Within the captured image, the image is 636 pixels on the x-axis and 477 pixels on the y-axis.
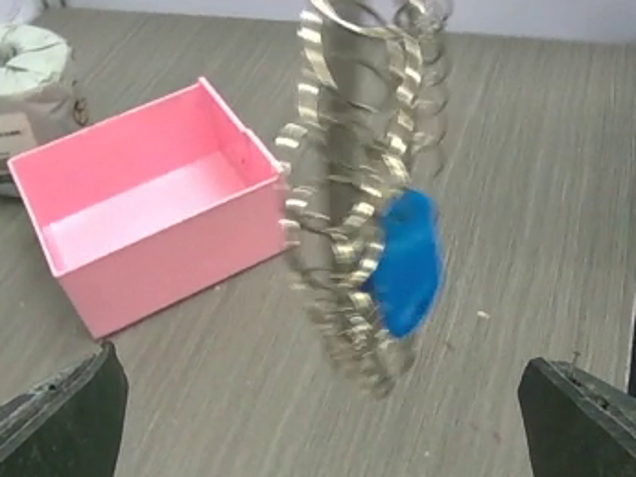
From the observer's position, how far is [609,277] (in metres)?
0.49

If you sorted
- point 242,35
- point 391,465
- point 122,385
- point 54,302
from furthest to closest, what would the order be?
1. point 242,35
2. point 54,302
3. point 391,465
4. point 122,385

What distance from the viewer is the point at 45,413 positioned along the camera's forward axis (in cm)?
11.1

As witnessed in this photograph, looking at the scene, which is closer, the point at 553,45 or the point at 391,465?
the point at 391,465

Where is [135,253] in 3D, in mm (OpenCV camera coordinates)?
(-120, 10, 483)

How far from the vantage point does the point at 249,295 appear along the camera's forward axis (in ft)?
1.73

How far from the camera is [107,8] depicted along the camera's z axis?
0.93 metres

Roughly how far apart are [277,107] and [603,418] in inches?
24.04

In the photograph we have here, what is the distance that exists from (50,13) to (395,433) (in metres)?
0.71

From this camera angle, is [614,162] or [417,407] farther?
[614,162]

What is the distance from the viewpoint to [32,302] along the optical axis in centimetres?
55.3

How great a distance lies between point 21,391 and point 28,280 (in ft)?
0.35

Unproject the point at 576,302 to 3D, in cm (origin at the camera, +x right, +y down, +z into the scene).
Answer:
(17.4, 4.4, 48.0)

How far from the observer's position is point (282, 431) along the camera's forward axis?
442 mm

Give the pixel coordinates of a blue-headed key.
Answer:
(406, 260)

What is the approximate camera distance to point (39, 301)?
55.4 centimetres

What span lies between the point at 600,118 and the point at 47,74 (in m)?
0.45

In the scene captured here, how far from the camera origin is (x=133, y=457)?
44.4cm
